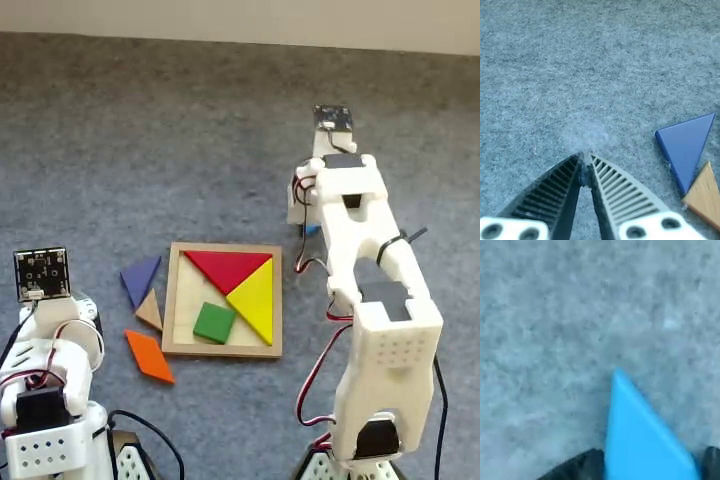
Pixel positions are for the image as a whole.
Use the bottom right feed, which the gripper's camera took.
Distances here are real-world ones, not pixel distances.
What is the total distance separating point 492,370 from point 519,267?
0.088 ft

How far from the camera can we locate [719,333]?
0.372ft

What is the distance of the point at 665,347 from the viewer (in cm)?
11.6

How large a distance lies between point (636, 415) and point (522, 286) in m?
0.042

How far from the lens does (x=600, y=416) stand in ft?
0.398

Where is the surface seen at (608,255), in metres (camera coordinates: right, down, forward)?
(0.002, -0.025, 0.114)

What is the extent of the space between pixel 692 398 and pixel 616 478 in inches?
1.07

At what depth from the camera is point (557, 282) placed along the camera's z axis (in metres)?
0.116

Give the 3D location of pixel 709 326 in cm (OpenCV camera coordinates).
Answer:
(2.7, -0.8, 11.3)

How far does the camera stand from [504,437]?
4.94 inches

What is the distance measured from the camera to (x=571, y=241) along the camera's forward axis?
0.375 feet

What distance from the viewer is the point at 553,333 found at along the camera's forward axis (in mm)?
119

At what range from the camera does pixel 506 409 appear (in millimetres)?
124

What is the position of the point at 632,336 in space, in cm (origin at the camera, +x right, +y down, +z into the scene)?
(0.8, -0.6, 11.6)

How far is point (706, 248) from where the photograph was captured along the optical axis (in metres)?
0.110

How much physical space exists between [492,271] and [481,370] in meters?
0.025

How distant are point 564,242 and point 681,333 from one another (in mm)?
36

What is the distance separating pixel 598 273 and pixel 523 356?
2.8 centimetres
